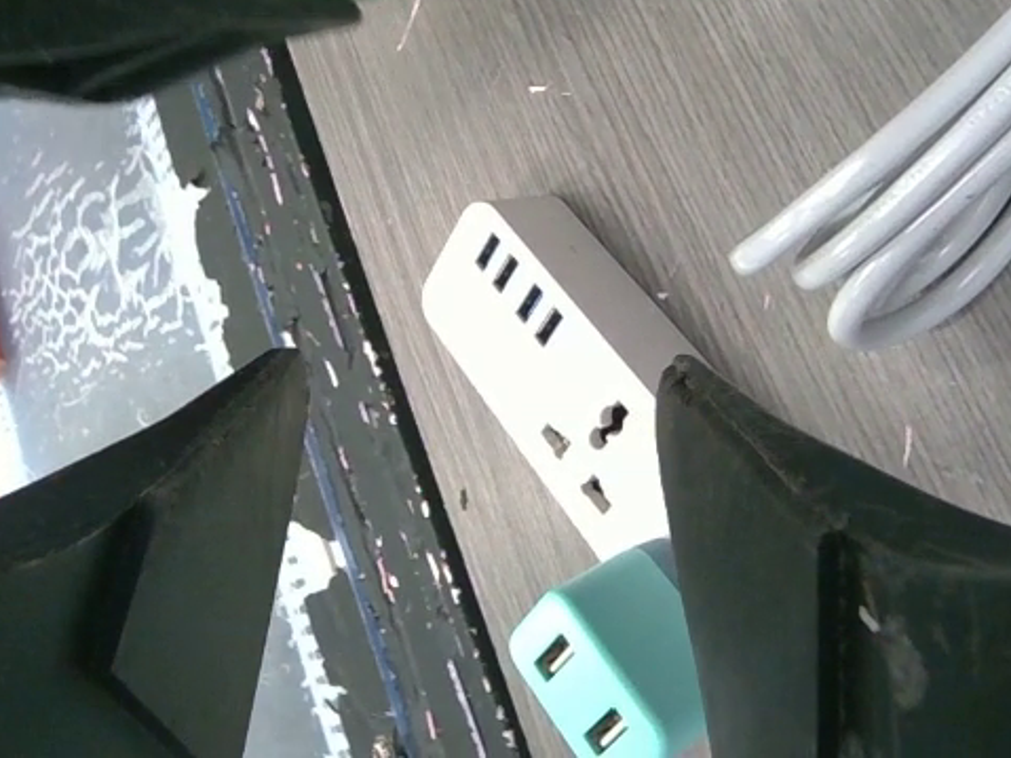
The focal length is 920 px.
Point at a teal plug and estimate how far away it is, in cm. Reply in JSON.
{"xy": [600, 640], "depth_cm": 19.1}
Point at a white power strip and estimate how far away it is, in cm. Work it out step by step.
Position in the image: (562, 340)
Edge pixels: (498, 420), (657, 306)
Apparent span = sqrt((657 - 498)**2 + (420 - 306)**2) = 196 px
True span ~ 5.8 cm
Distance = focal length * true span / apparent span = 920 * 5.8 / 196 = 27.2 cm
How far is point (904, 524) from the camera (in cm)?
7.8
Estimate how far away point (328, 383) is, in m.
0.39
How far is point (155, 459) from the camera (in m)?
0.10
